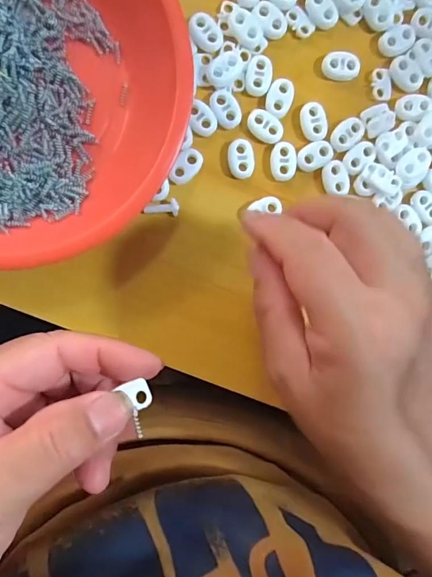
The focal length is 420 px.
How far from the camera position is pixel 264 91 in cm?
24.4

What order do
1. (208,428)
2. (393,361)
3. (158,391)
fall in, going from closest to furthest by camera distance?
(393,361), (208,428), (158,391)

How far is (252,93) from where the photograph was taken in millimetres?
245

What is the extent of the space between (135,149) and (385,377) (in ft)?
0.568

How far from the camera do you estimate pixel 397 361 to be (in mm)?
152

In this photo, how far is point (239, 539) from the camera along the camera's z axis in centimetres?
18.7

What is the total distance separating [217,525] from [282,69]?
0.823ft

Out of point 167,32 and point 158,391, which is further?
point 158,391

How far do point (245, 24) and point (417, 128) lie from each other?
0.117 metres

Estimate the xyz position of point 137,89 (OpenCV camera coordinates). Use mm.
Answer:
(-44, -112, 234)

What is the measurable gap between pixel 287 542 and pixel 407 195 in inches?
8.07

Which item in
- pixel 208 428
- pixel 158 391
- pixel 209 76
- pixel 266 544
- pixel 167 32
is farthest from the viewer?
pixel 158 391

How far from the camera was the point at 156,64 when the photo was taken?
0.739ft

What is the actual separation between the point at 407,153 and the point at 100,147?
18.1cm

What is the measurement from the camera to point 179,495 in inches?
8.30

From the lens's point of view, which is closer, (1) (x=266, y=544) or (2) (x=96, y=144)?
(1) (x=266, y=544)

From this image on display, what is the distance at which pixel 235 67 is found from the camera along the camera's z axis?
0.780 feet

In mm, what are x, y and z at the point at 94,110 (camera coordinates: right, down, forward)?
(-69, -101, 236)

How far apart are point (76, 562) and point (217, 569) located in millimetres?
67

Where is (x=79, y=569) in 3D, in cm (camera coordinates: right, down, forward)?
(-6.4, 13.0, 19.3)

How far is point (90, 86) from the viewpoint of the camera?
0.769ft

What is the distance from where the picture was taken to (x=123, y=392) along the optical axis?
0.167m

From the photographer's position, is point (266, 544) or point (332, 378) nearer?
point (332, 378)
